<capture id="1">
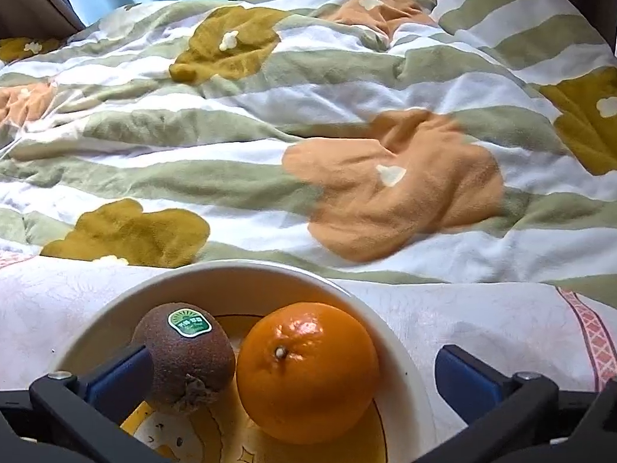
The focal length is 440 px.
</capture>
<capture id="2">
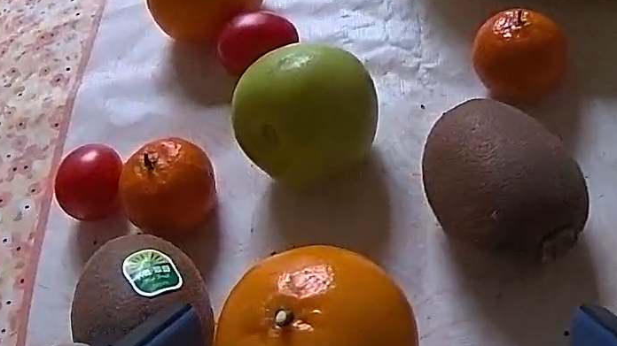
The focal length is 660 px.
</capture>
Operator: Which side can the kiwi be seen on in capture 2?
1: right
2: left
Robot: 1
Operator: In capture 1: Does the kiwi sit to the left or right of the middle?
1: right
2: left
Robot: 2
